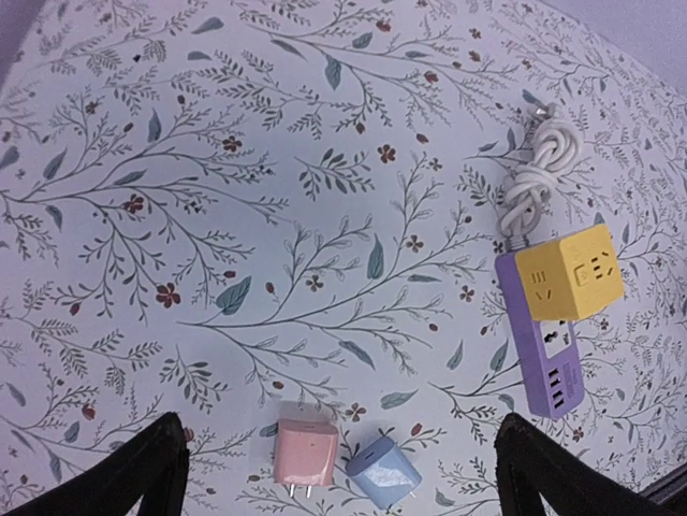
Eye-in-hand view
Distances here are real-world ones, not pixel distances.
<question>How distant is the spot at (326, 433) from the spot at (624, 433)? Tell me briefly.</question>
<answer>approx 37.9 cm</answer>
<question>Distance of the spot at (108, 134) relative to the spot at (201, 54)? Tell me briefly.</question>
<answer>Looks like 10.9 cm.</answer>
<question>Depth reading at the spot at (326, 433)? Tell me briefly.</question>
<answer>23.1 cm.</answer>
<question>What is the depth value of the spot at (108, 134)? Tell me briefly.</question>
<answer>About 25.3 cm.</answer>
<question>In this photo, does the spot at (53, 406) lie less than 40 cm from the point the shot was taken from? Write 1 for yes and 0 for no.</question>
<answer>1</answer>
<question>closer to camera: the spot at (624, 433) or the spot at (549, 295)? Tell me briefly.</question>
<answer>It looks like the spot at (549, 295) is nearer.</answer>
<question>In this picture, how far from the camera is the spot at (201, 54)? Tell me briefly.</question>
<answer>The spot at (201, 54) sits about 28.1 cm away.</answer>
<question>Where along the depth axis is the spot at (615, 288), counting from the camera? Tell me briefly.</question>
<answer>Looks like 22.2 cm.</answer>
